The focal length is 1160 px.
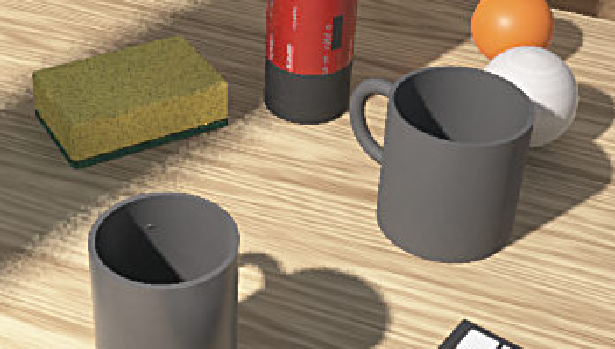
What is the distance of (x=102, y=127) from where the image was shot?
725mm

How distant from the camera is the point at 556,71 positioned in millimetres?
742

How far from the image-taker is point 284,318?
2.094 feet

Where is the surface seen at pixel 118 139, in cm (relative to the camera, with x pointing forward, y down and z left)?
(73.7, -2.2, 12.1)

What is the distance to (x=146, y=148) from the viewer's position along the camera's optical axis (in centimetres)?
75.4

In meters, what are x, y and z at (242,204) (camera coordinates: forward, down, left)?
(0.716, 0.018, 0.040)

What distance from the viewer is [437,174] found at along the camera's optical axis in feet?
2.12

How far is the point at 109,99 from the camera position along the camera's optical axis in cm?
73.8

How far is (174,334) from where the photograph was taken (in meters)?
0.51

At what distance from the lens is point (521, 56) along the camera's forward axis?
747mm

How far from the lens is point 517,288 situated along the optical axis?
0.67 metres
